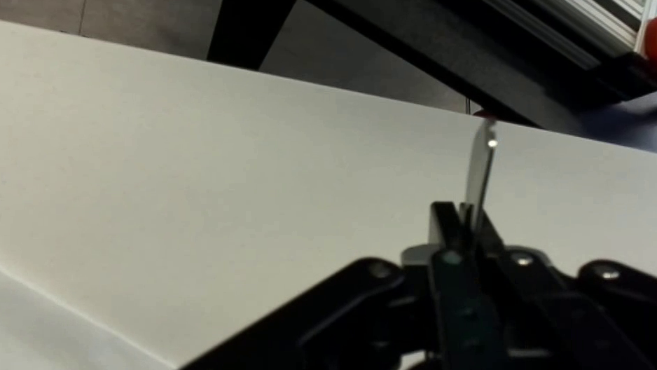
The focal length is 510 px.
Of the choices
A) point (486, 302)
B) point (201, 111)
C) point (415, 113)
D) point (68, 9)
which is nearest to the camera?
point (486, 302)

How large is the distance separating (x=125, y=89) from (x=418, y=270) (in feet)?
0.452

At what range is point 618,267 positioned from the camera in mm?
117

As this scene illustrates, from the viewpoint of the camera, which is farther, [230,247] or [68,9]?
[68,9]

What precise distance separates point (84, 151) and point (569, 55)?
28.4 cm

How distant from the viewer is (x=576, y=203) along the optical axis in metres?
0.264

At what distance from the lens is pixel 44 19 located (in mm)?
1059

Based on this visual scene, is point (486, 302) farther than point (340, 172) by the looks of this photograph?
No

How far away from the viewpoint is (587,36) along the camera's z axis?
0.303 m

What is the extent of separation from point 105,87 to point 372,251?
0.411ft

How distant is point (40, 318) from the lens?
18.2cm

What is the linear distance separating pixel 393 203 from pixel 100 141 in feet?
0.399

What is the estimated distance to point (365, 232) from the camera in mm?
225

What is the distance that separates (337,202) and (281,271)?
1.50 inches

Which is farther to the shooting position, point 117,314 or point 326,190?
point 326,190

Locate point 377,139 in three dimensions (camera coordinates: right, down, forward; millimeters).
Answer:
(23, -21, 234)

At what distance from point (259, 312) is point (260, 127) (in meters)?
0.075

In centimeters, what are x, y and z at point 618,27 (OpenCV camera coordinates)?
(17.4, -9.4, 29.7)

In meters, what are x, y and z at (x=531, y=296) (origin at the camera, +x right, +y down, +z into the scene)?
(0.042, 0.023, 0.105)

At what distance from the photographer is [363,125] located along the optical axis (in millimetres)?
233

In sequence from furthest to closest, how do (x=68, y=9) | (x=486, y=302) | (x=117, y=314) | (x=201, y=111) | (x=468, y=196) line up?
(x=68, y=9)
(x=201, y=111)
(x=117, y=314)
(x=468, y=196)
(x=486, y=302)

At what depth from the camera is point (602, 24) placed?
29.4cm

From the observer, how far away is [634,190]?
0.279 metres
